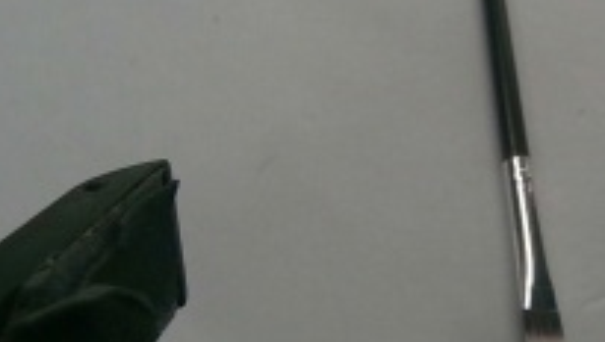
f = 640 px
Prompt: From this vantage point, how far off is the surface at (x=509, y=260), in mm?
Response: 156 mm.

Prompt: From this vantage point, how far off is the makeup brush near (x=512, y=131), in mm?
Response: 171 mm.

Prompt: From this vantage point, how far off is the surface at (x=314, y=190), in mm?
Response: 175 mm.

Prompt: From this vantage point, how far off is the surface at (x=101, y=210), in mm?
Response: 82 mm.

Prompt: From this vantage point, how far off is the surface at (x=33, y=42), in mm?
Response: 216 mm.

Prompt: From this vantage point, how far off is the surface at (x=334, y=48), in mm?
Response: 196 mm.

